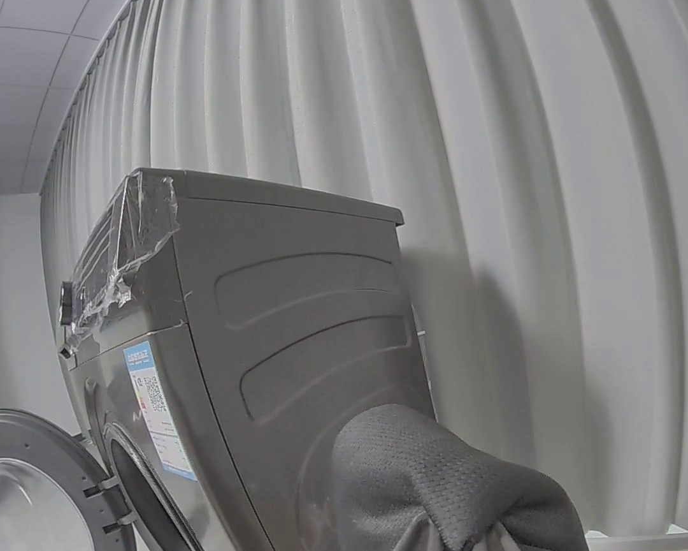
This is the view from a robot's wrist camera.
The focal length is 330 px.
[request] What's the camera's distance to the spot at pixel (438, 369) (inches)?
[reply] The spot at pixel (438, 369) sits about 24.9 in away.
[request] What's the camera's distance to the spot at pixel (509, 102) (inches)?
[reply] The spot at pixel (509, 102) sits about 22.1 in away.
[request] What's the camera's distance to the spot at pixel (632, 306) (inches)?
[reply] The spot at pixel (632, 306) sits about 17.0 in away.
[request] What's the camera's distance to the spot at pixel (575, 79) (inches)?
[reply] The spot at pixel (575, 79) sits about 19.1 in away.
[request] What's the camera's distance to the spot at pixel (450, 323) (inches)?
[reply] The spot at pixel (450, 323) sits about 25.5 in away.
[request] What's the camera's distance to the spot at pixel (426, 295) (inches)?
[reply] The spot at pixel (426, 295) sits about 25.6 in away.
